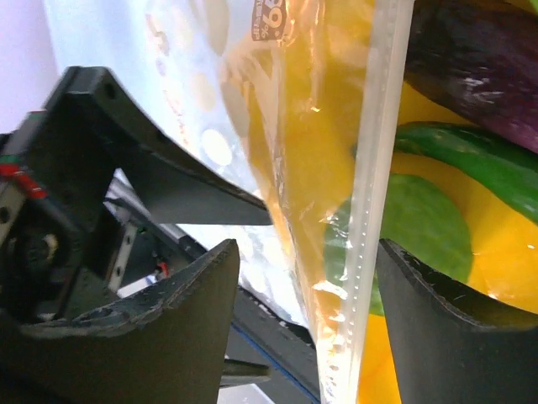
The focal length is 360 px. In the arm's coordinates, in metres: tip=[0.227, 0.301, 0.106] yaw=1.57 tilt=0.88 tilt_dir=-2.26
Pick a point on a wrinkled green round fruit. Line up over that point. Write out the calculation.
Wrinkled green round fruit: pixel (423, 220)
Where the gripper would land: (330, 233)
Gap right in the image ≈ 0.028 m
Gap up in the image ≈ 0.004 m
Image right, in the arm's axes = (cos(yaw), sin(yaw)) = (cos(1.57), sin(1.57)) = (0.001, 1.000)
Image up, in the arm's axes = (-sin(yaw), cos(yaw)) = (-1.000, 0.001)
Move = gap right · image right + gap up · image up = 0.028 · (0.001, 1.000) + 0.004 · (-1.000, 0.001) = (-0.004, 0.028) m
Target = tip + move = (0.227, 0.301) + (-0.004, 0.028) = (0.223, 0.329) m
Length of the move = √((-0.004)² + 0.028²) = 0.028 m
Lined up to begin with (within 0.02 m)? 0.028 ≥ 0.02, so no
